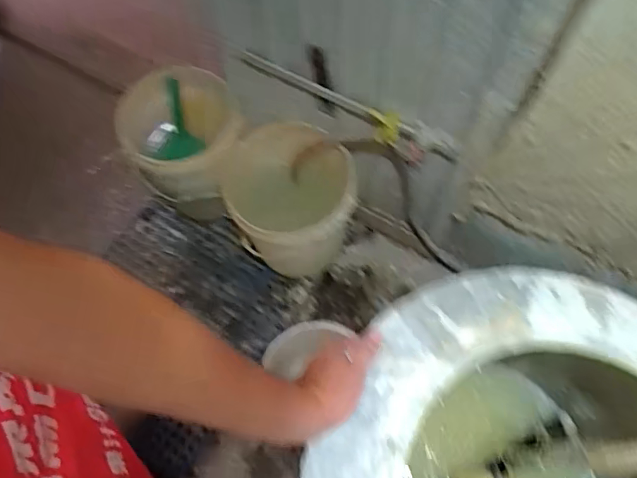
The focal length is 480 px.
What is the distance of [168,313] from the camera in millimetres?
336

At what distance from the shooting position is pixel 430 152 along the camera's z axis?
1040mm

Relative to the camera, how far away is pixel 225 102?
1.362 m

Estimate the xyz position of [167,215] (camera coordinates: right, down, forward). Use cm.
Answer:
(-50.9, -7.8, 160.8)

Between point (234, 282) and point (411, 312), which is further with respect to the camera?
point (234, 282)

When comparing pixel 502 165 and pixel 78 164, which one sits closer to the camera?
pixel 502 165

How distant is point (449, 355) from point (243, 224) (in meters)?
0.729

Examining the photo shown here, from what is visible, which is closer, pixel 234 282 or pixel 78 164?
pixel 234 282

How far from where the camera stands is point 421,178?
1142 millimetres

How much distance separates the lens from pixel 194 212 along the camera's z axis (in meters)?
1.582

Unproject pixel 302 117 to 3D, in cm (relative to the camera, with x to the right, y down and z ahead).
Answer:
(-4.1, -31.2, 122.7)

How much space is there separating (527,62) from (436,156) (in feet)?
1.065

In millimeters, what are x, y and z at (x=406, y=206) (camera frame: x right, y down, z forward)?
(238, -88, 1290)

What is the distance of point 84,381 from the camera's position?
31.1 centimetres

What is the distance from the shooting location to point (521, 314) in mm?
508

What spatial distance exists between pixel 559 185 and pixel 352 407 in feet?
2.369

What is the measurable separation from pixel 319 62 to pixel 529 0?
486 millimetres

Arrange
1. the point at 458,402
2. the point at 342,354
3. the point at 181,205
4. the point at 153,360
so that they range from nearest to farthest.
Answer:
the point at 153,360 < the point at 342,354 < the point at 458,402 < the point at 181,205

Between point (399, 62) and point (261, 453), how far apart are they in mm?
1025

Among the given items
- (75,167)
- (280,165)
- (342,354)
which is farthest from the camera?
(75,167)

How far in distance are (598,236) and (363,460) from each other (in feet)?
2.714

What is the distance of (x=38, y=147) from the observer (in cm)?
196.8

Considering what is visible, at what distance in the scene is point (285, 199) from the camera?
151.6cm
